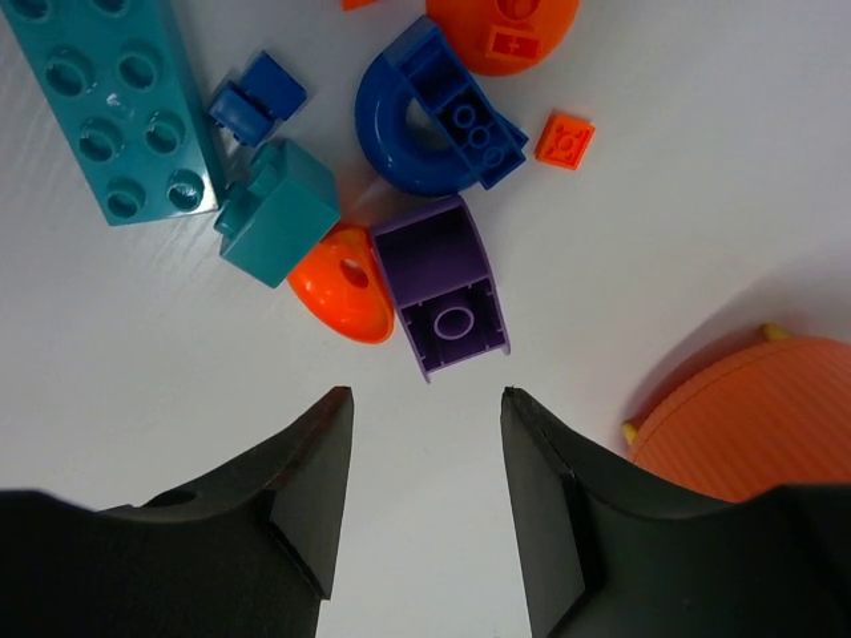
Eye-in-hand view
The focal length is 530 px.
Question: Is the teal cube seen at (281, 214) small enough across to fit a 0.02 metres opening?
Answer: no

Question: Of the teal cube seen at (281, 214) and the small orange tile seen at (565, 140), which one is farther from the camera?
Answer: the small orange tile

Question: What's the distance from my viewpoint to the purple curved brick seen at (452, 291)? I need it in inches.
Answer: ~6.6 inches

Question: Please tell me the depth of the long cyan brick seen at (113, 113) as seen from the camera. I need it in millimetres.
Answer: ~129 millimetres

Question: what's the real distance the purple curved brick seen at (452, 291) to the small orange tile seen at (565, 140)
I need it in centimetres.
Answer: ~6.8 centimetres

